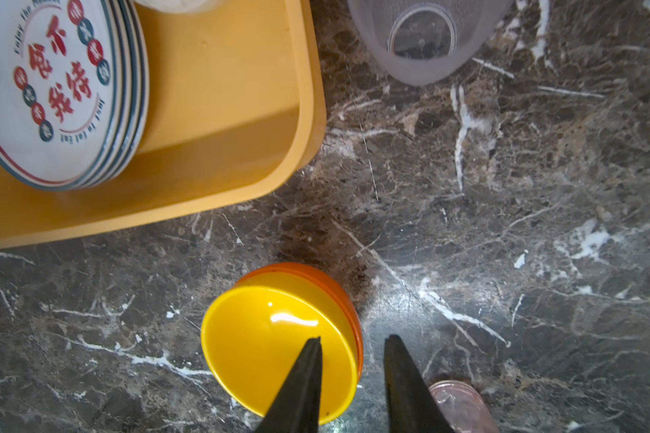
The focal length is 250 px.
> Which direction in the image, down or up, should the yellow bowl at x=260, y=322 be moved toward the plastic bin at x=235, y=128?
up
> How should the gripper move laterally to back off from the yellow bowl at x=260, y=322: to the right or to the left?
right
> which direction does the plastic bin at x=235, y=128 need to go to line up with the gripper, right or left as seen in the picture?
right
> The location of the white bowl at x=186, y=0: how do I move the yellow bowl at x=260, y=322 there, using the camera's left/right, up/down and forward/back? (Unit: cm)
left: 2.5 / up: 20.3 / back: 5.4
